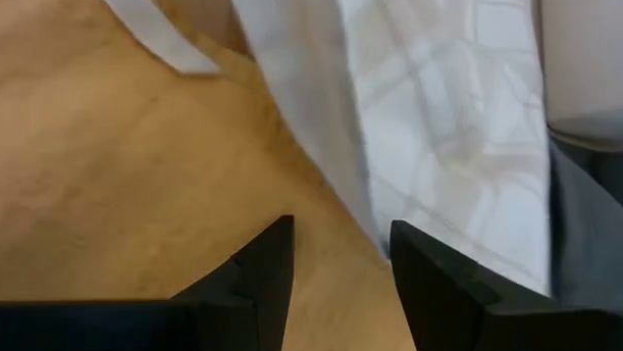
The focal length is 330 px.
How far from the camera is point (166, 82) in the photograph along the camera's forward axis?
0.105 m

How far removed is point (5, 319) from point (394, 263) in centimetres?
8.9

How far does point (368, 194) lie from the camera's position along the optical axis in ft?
0.363

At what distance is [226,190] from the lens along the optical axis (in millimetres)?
106

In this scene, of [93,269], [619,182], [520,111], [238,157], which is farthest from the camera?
[619,182]

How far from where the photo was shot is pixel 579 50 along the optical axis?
0.235 metres

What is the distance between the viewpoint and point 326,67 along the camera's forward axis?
0.348 feet

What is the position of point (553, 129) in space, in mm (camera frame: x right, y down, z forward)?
(189, -36, 253)

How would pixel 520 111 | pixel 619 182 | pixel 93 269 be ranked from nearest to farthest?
pixel 93 269 < pixel 520 111 < pixel 619 182

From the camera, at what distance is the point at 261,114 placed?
4.56 inches

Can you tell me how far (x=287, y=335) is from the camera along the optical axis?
0.106m

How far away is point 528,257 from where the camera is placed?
15.1 cm

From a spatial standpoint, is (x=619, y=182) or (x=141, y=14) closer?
(x=141, y=14)

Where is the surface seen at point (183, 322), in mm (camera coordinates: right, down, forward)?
(-14, 16, 35)

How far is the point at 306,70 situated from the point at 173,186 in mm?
54

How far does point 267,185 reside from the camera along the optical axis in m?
0.111

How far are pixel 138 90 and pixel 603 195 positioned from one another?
0.830ft

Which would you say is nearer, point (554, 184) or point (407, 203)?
point (407, 203)

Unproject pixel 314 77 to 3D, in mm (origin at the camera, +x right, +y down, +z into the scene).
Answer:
(1, -31, 105)

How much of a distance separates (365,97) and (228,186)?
0.056 m

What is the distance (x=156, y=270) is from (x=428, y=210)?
0.097m
